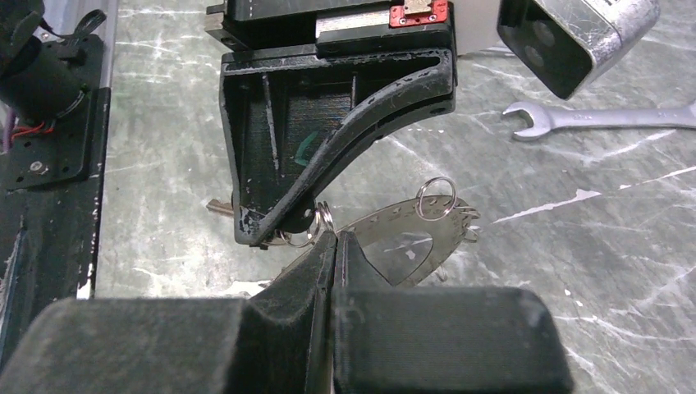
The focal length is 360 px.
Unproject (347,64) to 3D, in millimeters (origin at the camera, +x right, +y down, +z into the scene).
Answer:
(-3, -52, 140)

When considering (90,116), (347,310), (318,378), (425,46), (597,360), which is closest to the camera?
(347,310)

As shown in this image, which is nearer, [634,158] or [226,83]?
[226,83]

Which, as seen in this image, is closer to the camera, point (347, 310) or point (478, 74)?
point (347, 310)

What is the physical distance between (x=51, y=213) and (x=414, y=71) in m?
0.351

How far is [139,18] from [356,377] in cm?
54.4

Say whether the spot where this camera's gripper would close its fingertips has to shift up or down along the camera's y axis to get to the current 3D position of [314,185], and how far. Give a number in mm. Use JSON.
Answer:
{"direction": "up", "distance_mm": 23}

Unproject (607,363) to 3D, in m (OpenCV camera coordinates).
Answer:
(0.179, 0.119, 0.249)

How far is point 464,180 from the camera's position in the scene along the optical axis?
0.319 m

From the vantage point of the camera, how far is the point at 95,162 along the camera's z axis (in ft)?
1.120

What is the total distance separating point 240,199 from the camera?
0.171 meters

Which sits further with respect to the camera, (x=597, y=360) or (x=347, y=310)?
(x=597, y=360)

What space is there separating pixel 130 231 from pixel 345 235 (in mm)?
257

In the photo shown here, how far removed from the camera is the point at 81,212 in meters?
0.317

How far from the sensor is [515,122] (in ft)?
1.136

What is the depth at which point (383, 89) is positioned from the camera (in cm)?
13.7

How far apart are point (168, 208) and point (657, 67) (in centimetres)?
51.1

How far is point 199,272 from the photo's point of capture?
0.289 m

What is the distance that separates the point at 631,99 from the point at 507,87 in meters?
0.122

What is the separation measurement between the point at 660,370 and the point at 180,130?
445mm

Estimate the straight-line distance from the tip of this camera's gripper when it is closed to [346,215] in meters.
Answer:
0.158

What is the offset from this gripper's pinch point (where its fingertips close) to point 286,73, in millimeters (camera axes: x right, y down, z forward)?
(-23, -70, 1)

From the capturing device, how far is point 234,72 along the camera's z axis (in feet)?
0.507

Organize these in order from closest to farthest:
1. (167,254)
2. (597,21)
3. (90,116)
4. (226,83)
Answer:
1. (597,21)
2. (226,83)
3. (167,254)
4. (90,116)

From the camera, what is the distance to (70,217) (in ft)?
1.032

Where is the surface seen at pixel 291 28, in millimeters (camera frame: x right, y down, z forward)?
(-25, -67, 143)

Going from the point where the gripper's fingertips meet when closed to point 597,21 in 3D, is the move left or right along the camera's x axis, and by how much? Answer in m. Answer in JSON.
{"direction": "right", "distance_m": 0.081}
